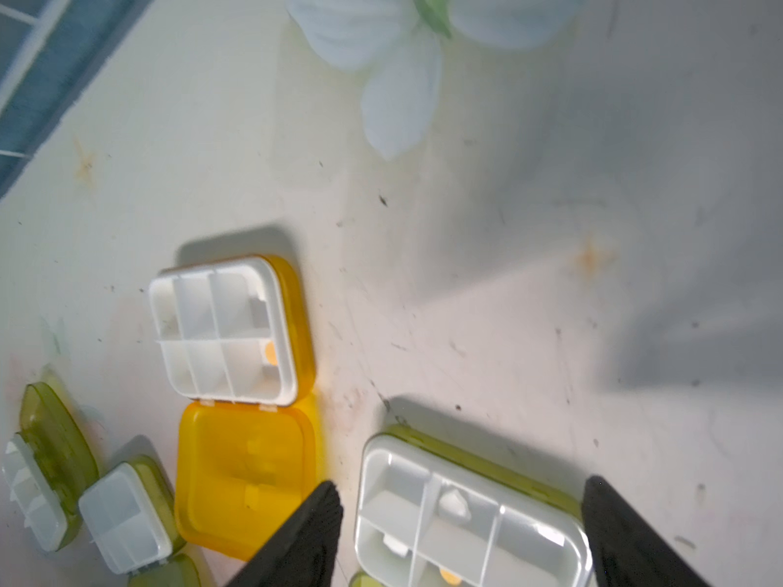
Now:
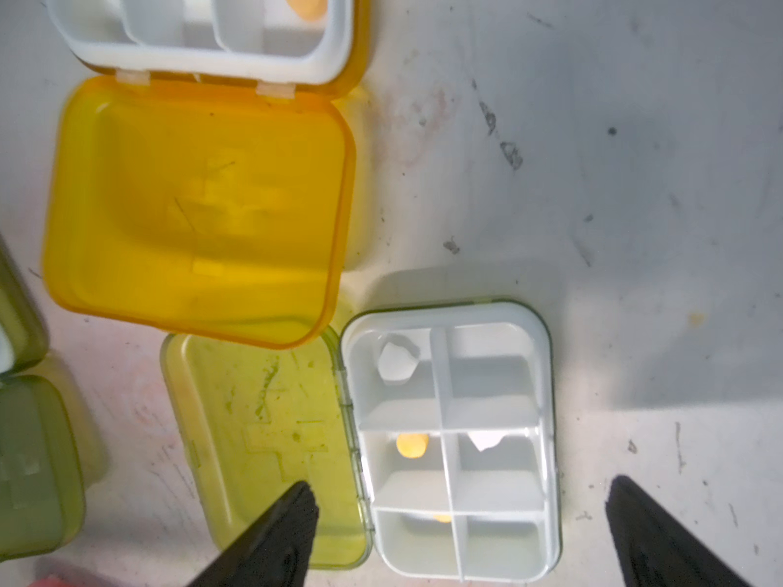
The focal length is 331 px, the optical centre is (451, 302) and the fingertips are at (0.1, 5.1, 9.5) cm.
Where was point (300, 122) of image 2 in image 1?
[282, 418]
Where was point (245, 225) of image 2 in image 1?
[269, 466]
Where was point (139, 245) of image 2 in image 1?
[221, 481]
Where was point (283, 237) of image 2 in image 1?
[286, 478]
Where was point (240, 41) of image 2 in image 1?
[247, 387]
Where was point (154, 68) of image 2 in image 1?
[215, 398]
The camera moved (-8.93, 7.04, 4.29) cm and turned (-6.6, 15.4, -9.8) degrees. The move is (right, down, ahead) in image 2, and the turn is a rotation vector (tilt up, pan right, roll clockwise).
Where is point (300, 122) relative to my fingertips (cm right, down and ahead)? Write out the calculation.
In image 1: (282, 418)
Lens distortion: small, but non-square pixels can throw off triangulation
Depth ≈ 10.3 cm
Right of the camera ≈ -4.7 cm
Down from the camera ≈ -5.2 cm
Offset = (right, down, depth) - fingertips = (-4.7, -5.2, 10.3) - (0.1, 5.1, 9.5) = (-4.8, -10.3, 0.8) cm
Would the fingertips close on that exact spot? no
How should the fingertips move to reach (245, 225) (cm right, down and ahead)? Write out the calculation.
In image 1: (269, 466)
Lens distortion: small, but non-square pixels can throw off triangulation
Depth ≈ 11.5 cm
Right of the camera ≈ -7.2 cm
Down from the camera ≈ -2.5 cm
Offset = (right, down, depth) - fingertips = (-7.2, -2.5, 11.5) - (0.1, 5.1, 9.5) = (-7.3, -7.6, 2.0) cm
Would the fingertips close on that exact spot? no
